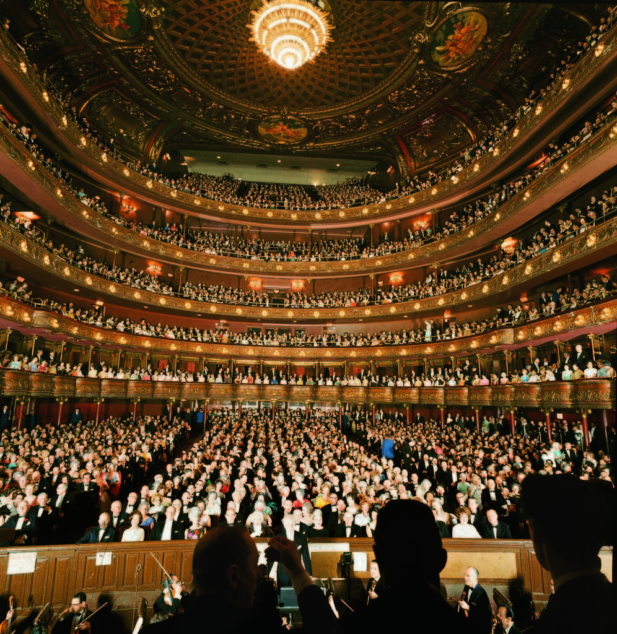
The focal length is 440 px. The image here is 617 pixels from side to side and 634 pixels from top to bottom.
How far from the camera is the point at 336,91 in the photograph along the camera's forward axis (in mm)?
27719

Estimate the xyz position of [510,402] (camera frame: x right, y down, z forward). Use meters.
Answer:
(8.39, 3.57, 18.33)

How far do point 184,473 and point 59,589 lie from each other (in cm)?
398

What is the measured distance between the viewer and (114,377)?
75.2ft

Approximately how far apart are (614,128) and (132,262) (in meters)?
26.3

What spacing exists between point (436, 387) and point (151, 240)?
19067 millimetres

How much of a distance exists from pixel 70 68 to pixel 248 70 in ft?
31.9

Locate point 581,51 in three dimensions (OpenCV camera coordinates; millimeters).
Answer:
(11017, -10717, 17781)

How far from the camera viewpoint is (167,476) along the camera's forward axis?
11492 mm

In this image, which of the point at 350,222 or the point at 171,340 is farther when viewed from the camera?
the point at 350,222

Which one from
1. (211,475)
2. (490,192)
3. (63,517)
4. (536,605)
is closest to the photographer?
(536,605)

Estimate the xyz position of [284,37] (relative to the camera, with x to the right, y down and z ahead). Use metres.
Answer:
(-0.96, -11.28, 17.77)

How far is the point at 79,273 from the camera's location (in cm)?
2212

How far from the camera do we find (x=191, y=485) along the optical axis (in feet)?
27.6

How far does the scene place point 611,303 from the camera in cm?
1361

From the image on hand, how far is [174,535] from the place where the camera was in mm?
6922

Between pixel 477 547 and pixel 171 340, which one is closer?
pixel 477 547

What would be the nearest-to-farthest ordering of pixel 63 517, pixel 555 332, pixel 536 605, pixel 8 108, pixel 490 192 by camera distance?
1. pixel 536 605
2. pixel 63 517
3. pixel 555 332
4. pixel 8 108
5. pixel 490 192

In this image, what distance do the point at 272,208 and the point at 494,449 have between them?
79.1 ft

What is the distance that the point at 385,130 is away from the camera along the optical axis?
99.6ft

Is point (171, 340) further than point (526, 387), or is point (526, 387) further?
point (171, 340)

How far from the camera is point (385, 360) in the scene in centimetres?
2869

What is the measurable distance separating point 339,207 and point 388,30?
11516 millimetres
